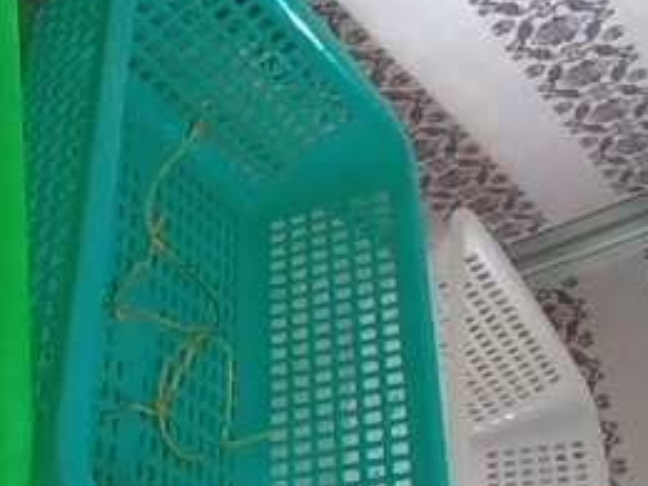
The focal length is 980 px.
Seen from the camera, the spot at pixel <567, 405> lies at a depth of 0.804 m.
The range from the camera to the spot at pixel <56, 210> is 0.370 m.
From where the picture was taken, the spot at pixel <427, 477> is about 0.492 m away.
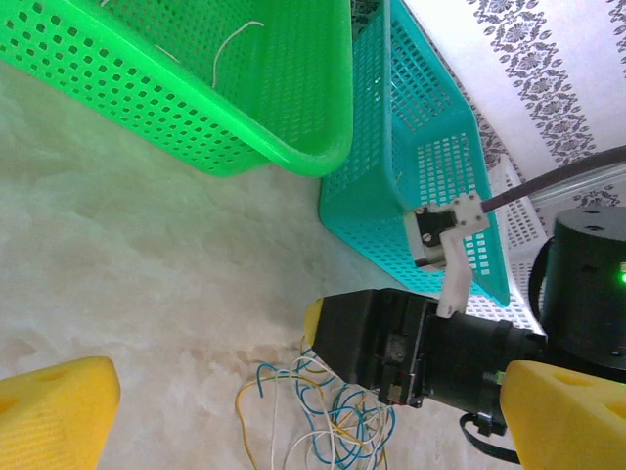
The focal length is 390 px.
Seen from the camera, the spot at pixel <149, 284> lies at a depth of 0.240 m.
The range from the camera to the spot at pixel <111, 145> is 0.250 m.
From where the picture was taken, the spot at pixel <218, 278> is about 0.280 m away.
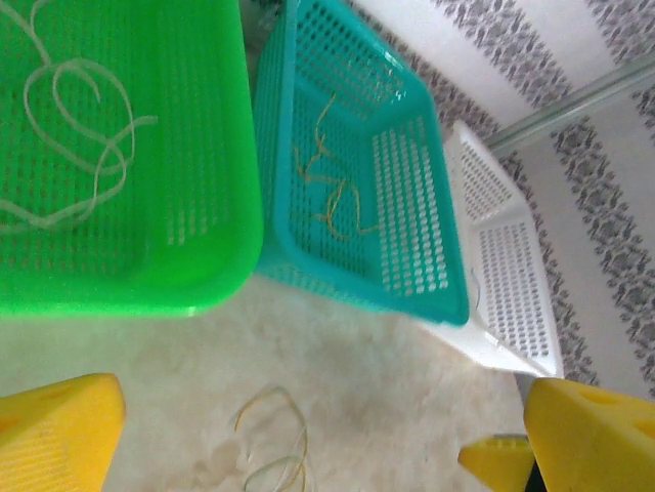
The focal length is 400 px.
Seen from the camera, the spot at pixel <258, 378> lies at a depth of 0.342 m.
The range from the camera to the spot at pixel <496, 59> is 0.620 m.
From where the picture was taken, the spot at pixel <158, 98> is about 0.342 m away.
